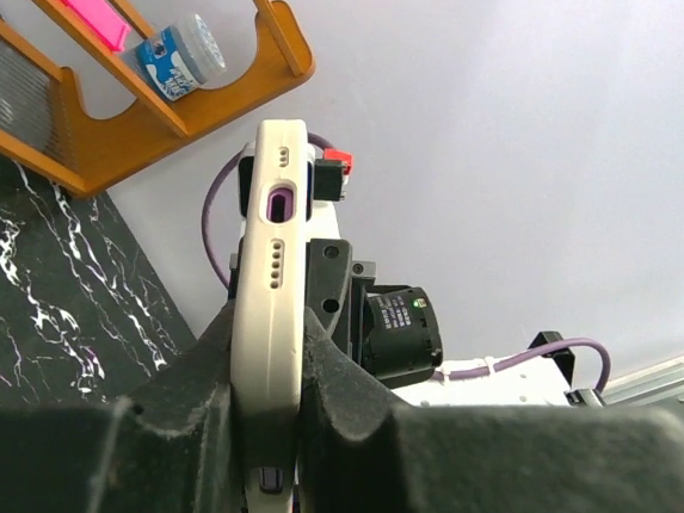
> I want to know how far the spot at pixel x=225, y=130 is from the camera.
65.9cm.
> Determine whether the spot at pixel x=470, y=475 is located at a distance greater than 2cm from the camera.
Yes.
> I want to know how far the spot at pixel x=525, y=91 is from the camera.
65.9cm.
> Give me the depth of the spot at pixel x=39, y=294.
43.7cm.
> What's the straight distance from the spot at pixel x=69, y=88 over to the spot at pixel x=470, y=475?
68.4cm.
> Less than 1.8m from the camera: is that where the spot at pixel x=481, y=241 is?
Yes.
